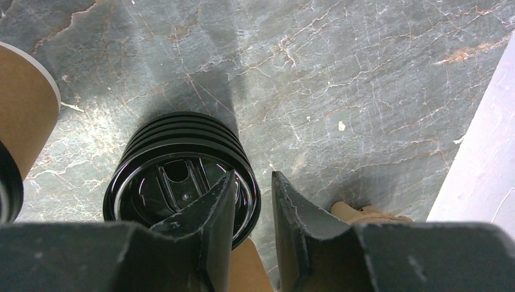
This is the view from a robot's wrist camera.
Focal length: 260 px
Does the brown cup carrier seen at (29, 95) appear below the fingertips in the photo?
No.
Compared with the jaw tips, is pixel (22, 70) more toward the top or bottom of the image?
Top.
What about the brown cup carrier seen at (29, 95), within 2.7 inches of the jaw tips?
No.
